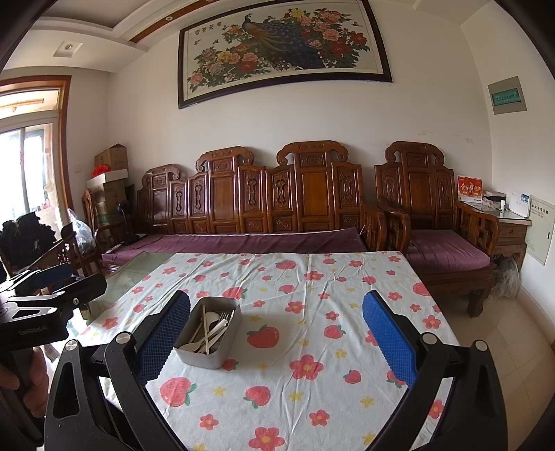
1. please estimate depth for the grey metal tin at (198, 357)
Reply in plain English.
The depth is 366 mm.
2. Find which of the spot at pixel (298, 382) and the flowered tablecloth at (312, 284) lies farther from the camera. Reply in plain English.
I'd go with the flowered tablecloth at (312, 284).
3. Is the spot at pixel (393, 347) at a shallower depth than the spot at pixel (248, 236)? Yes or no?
yes
